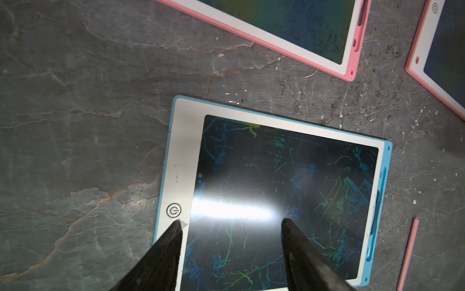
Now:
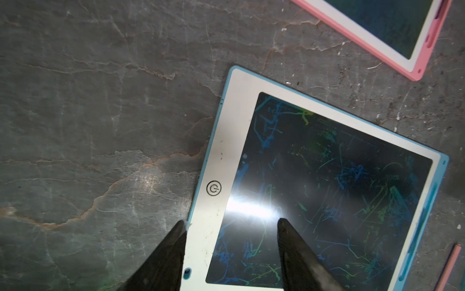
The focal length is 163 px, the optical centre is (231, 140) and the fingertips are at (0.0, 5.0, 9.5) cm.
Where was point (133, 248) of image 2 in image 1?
[102, 282]
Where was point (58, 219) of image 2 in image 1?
[19, 268]
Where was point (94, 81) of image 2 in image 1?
[40, 130]
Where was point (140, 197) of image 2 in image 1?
[102, 231]
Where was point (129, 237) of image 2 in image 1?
[96, 272]
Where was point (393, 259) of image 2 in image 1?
[358, 243]
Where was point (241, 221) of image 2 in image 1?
[205, 236]
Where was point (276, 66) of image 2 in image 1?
[219, 88]
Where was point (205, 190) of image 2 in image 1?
[165, 214]
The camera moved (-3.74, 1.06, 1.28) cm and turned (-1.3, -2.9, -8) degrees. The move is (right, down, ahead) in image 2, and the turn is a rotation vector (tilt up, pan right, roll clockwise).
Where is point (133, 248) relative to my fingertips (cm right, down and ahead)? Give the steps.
In image 1: (102, 282)
Lens distortion: small
Corrected for the turn = (102, 282) rotated by (1.3, 2.9, 8) degrees = (100, 253)
Disparity in x = 100 − 133 = -33 px
Pixels from centre = 100 − 231 = -131 px
Depth = (focal length × move right − pixels from centre × move ahead) / disparity = (163 × (-3.74) − (-131) × 1.28) / (-33) = (-609.62 − (-167.68)) / (-33) = -441.94 / (-33) = 13.4 cm
Right of the camera ≈ -8.1 cm
Down from the camera ≈ 8.3 cm
Offset = (right, down, depth) − fingertips = (-8.1, 8.3, 13.4) − (0.0, 5.0, 9.5) = (-8.1, 3.3, 3.9) cm
Between the fingers? no
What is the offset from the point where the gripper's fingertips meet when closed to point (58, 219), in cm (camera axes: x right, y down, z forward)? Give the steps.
In image 1: (19, 268)
Lens distortion: small
Corrected for the turn = (19, 268) rotated by (1.3, 2.9, 8) degrees = (29, 227)
Disparity in x = 29 − 58 = -29 px
Pixels from centre = 29 − 231 = -202 px
Depth = (focal length × move right − pixels from centre × move ahead) / disparity = (163 × (-3.74) − (-202) × 1.28) / (-29) = (-609.62 − (-258.56)) / (-29) = -351.06 / (-29) = 12.1 cm
Right of the camera ≈ -13.0 cm
Down from the camera ≈ 5.5 cm
Offset = (right, down, depth) − fingertips = (-13.0, 5.5, 12.1) − (0.0, 5.0, 9.5) = (-13.0, 0.5, 2.6) cm
Between the fingers? no
